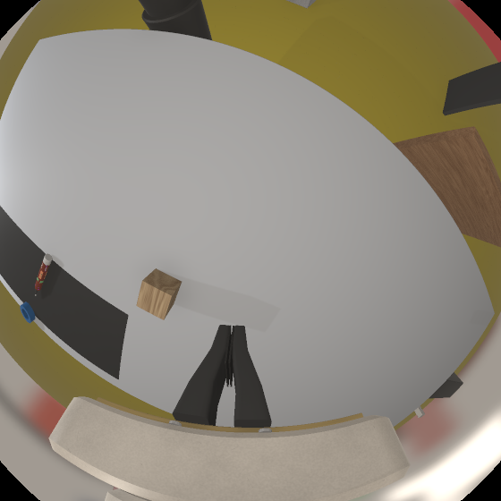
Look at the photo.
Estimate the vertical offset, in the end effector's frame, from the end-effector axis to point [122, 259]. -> 0.4 inches up
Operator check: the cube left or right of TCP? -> Left
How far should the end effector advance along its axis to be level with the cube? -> Approx. 3.3 inches
